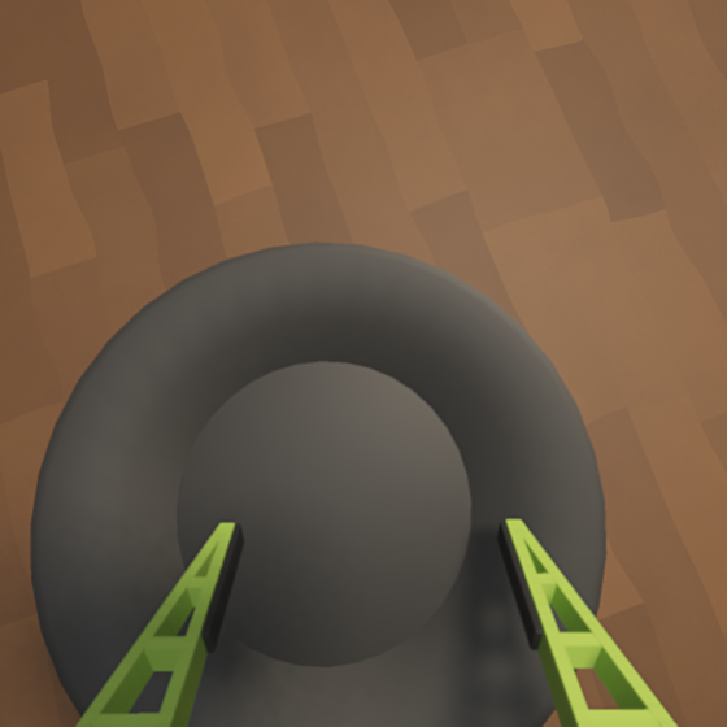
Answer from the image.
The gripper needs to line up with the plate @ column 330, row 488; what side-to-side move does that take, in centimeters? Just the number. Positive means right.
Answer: -1.3
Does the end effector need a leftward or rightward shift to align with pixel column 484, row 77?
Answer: right
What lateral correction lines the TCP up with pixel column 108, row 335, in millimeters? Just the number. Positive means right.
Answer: -90
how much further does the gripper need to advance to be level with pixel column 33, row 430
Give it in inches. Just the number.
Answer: 1.2
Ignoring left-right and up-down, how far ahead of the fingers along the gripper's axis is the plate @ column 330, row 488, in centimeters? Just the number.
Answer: 1.6
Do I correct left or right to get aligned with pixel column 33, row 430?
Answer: left
